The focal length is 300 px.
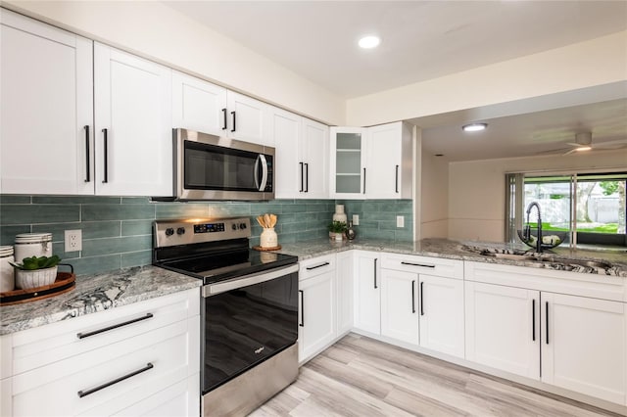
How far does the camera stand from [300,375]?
232 cm

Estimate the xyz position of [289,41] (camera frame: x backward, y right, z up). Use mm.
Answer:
(-2123, -169, 1177)

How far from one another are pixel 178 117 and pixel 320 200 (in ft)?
6.39

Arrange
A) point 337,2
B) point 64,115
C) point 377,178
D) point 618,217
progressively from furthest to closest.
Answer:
point 618,217
point 377,178
point 337,2
point 64,115

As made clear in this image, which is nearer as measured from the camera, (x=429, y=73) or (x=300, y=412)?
(x=300, y=412)

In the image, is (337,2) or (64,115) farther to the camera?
(337,2)

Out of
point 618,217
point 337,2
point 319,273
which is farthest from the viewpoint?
point 618,217

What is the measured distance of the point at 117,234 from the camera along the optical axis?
1.83 m

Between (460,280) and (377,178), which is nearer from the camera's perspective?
(460,280)

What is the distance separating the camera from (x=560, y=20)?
183 centimetres

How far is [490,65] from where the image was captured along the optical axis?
243 centimetres

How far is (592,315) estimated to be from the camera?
1938 mm

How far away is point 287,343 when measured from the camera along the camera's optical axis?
7.07 ft

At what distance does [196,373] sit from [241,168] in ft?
4.23

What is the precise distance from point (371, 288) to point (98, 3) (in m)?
2.76

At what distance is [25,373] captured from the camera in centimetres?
108

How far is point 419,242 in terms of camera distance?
122 inches

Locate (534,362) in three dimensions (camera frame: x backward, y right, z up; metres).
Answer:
(-2.12, 1.56, -1.09)

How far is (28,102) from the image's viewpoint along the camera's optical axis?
1297 millimetres

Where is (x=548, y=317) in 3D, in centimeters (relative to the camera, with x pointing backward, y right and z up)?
(-206, 160, -75)

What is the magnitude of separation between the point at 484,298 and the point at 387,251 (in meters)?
0.83

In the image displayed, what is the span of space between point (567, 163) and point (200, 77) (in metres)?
6.72

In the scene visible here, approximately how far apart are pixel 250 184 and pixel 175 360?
1.19m
